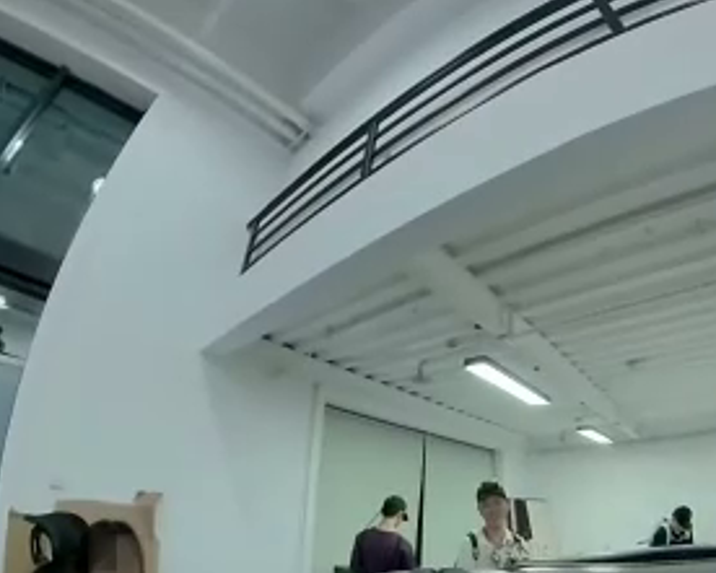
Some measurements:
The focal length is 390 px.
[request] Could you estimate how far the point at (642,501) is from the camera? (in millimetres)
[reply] 4337
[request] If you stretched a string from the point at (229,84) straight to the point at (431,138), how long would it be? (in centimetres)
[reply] 298.9
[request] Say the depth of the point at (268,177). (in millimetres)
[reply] 4274
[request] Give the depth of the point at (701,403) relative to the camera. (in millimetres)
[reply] 3626
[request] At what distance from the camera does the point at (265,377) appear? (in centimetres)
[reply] 345.4
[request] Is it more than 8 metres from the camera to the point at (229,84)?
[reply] no
